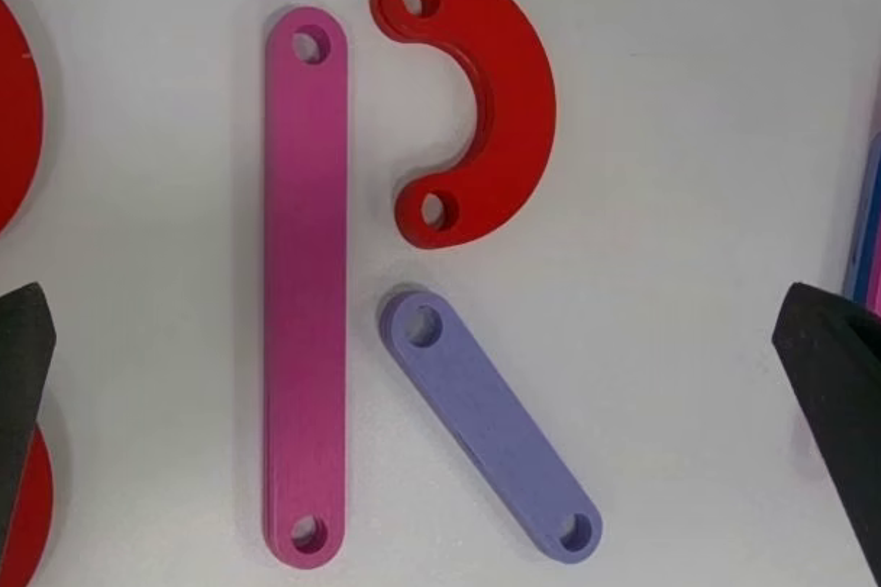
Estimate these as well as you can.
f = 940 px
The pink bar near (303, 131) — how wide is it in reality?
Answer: around 1.8 cm
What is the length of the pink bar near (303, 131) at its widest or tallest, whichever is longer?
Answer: around 12.9 cm
